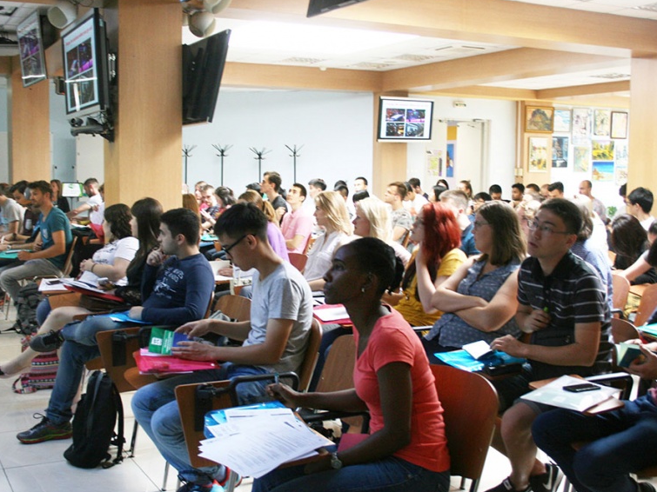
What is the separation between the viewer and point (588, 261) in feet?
13.6

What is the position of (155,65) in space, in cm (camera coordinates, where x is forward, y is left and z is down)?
(643, 142, -148)

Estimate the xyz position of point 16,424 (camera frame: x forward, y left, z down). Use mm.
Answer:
(4443, 1772, 1017)

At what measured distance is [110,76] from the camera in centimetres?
628

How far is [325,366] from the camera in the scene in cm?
301

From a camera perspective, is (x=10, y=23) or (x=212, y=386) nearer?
(x=212, y=386)

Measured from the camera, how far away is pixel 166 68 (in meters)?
6.47

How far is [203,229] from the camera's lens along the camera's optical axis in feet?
29.7

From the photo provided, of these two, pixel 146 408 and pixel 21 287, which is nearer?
pixel 146 408

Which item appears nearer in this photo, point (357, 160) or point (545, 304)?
point (545, 304)

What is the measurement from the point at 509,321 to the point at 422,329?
663 millimetres

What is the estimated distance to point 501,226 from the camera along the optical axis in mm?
3589

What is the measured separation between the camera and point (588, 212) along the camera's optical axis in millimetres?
4638

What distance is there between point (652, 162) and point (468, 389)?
8.29 metres

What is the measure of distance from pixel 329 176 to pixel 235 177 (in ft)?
6.71

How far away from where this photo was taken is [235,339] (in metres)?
3.38

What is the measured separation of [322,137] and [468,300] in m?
13.4

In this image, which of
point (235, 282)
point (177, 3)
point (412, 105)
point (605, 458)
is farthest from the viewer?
point (412, 105)

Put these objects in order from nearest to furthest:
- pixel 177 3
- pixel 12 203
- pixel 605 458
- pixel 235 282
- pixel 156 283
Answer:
pixel 605 458, pixel 156 283, pixel 235 282, pixel 177 3, pixel 12 203

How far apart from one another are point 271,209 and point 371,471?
602 centimetres

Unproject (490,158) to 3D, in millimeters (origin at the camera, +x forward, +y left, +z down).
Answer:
(17411, -3595, -1942)

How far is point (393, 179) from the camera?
49.6ft

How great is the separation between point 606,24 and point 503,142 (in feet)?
28.5
